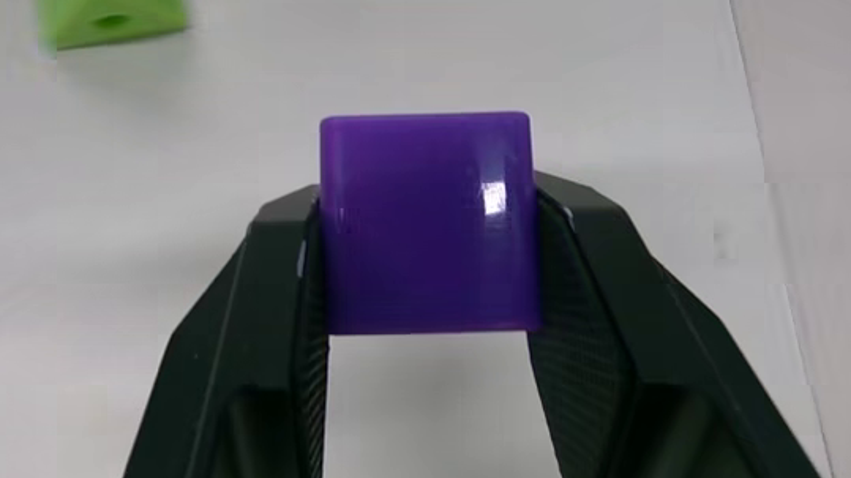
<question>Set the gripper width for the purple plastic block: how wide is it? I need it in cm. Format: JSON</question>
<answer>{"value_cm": 2.9}</answer>
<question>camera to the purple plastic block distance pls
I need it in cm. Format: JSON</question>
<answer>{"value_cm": 8.3}</answer>
